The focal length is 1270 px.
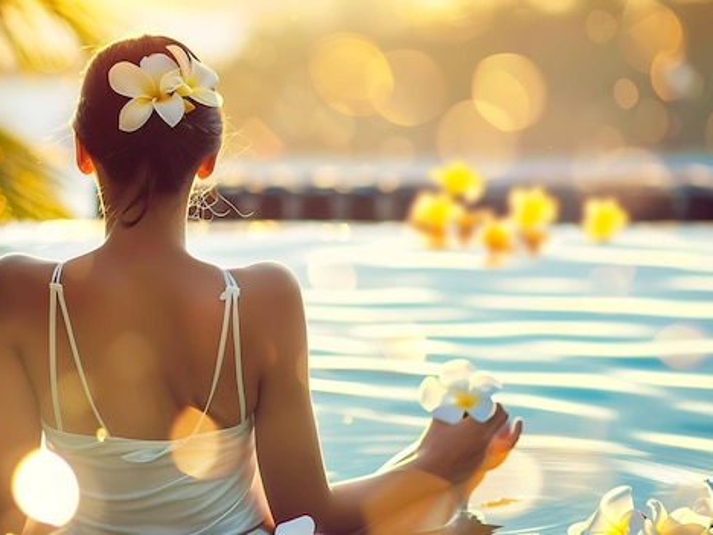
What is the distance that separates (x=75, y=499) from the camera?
1718 millimetres

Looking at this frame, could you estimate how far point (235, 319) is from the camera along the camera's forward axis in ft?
5.35

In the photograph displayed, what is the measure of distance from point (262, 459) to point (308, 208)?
539 centimetres

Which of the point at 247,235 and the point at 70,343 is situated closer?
the point at 70,343

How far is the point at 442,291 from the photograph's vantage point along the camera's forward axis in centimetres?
490

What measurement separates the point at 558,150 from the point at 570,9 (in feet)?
16.4

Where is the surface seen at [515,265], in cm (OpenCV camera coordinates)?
(69, -1, 547)

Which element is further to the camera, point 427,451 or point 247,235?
point 247,235

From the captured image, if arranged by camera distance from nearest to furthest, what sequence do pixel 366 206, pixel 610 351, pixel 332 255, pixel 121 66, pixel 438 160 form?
pixel 121 66 < pixel 610 351 < pixel 332 255 < pixel 366 206 < pixel 438 160

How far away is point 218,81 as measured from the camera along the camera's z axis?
5.31 feet

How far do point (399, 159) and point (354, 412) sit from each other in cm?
1738

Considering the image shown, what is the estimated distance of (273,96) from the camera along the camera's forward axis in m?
16.8

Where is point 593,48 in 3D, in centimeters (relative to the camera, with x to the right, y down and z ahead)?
(323, -299, 1732)

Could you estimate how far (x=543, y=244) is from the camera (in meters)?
6.07

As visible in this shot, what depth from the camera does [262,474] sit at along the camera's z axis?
178cm

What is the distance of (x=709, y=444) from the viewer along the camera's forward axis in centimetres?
291

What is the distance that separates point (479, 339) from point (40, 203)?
1.60 metres

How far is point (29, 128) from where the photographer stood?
4.70 meters

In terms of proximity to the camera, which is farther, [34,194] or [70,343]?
[34,194]

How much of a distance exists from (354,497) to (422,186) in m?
5.57

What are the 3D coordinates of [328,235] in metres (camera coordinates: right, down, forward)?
(-0.13, -0.15, 6.07)

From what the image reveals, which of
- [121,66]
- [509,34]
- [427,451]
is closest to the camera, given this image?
[121,66]

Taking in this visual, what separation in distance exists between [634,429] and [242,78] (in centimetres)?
1402
